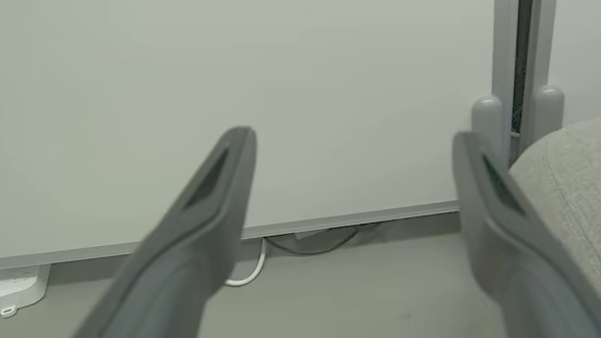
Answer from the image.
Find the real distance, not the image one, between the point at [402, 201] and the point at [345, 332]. 0.188 m
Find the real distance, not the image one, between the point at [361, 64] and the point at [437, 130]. 0.138 m
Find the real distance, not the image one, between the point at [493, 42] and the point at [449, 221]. 0.325 m
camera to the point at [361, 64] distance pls 0.587 m
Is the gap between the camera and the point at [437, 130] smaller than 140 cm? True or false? True
